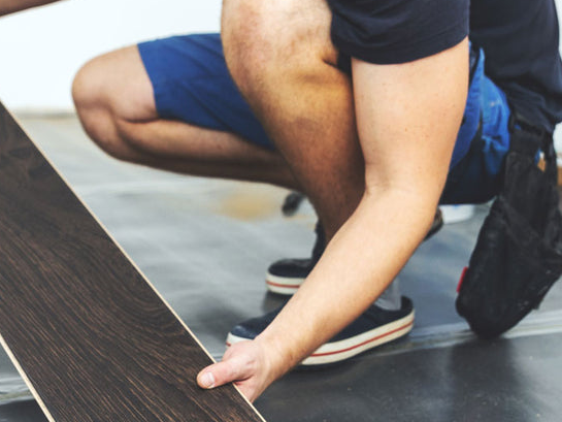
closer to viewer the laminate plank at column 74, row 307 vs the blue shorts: the laminate plank
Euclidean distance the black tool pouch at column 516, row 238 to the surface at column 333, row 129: 1 foot
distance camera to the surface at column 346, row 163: 5 feet
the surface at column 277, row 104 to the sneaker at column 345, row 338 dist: 1 foot
